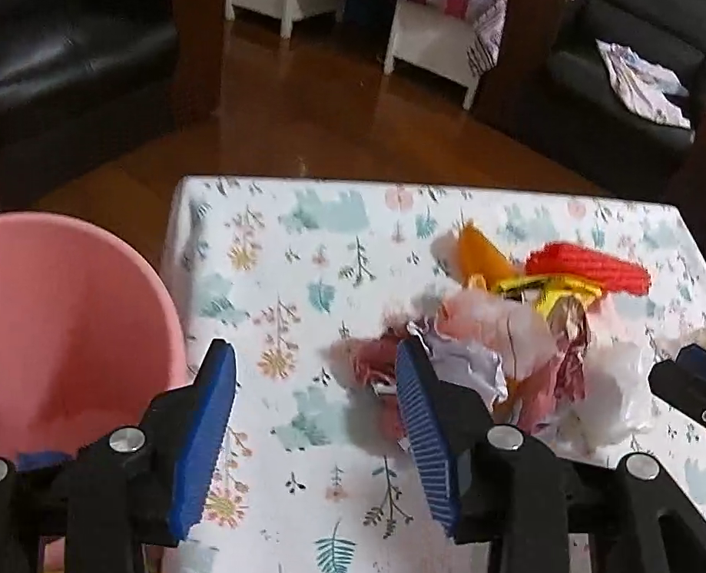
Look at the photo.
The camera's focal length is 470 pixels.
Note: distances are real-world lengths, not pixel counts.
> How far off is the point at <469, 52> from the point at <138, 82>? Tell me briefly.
The distance is about 1054 millimeters.
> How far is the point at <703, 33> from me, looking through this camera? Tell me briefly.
Roughly 1240 millimeters.
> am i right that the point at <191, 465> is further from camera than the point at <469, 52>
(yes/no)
No.
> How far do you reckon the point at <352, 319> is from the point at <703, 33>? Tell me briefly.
About 1896 millimeters apart.
